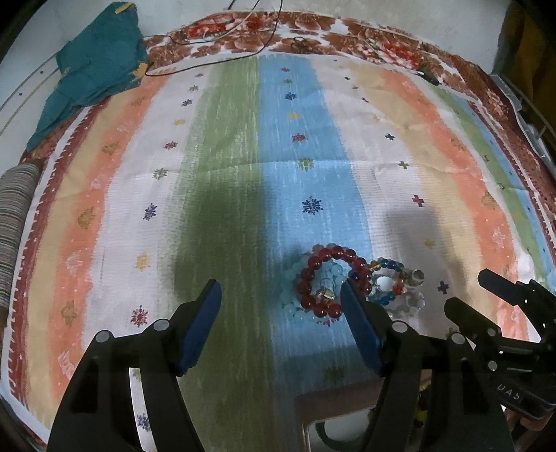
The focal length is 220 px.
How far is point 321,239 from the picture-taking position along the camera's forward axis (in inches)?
8.72

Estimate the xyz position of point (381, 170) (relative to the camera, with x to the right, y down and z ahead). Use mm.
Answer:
(138, -75, 262)

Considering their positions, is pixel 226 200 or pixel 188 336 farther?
pixel 226 200

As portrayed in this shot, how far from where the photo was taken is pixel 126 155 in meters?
0.270

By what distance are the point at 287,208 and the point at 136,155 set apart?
24.2 cm

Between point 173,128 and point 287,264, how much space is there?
0.275 meters

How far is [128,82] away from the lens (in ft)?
1.286

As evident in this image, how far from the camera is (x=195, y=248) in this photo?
0.209 m

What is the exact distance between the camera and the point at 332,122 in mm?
306

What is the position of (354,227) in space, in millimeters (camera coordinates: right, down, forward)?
(83, 2, 226)

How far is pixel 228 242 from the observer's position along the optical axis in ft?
0.707

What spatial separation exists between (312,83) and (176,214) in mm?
354

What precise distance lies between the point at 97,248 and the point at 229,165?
0.203 m

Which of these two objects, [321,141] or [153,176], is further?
[321,141]

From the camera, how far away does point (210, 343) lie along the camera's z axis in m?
0.168

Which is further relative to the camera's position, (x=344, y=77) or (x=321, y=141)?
(x=344, y=77)

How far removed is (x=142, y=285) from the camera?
187 millimetres
